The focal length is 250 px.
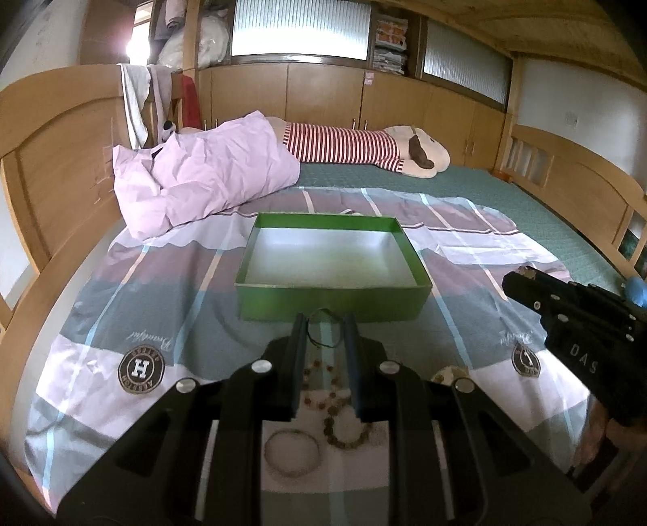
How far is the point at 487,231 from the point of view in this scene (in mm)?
647

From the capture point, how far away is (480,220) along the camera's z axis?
2.284 ft

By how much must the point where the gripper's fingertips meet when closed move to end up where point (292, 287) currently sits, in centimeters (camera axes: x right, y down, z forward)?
(-3.9, 0.4, 18.0)

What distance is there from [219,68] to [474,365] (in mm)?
1431

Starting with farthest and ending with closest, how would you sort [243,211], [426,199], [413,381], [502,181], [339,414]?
1. [502,181]
2. [426,199]
3. [243,211]
4. [339,414]
5. [413,381]

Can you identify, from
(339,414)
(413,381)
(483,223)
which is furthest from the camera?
(483,223)

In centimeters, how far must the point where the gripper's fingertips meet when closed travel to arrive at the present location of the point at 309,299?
19.7

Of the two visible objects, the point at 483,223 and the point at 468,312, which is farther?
the point at 483,223

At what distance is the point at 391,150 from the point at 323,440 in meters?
1.084

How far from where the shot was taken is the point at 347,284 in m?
0.427

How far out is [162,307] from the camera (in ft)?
1.120

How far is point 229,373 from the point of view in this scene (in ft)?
0.901

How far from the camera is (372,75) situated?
1.009 m

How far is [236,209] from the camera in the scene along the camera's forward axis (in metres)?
0.617

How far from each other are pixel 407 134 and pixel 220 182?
34.85 inches

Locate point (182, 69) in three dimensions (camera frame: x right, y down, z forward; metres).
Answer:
(-0.675, -0.895, 0.783)

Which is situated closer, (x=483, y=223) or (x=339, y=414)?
(x=339, y=414)

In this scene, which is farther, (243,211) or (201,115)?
(201,115)

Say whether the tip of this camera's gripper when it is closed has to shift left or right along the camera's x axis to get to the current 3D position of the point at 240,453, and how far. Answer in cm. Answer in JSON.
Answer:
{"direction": "left", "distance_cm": 1.9}

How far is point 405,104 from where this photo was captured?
44.13 inches

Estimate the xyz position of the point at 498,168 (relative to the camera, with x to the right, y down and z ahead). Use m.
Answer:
(1.246, -0.632, 1.364)

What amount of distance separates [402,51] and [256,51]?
896mm

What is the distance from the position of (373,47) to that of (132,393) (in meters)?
1.603

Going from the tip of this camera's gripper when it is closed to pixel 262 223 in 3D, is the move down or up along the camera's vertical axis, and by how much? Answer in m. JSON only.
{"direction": "up", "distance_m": 0.100}

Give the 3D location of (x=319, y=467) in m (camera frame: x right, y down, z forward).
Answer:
(-0.005, 0.221, 0.192)

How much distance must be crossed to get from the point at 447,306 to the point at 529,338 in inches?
7.17

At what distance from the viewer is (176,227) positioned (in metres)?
0.526
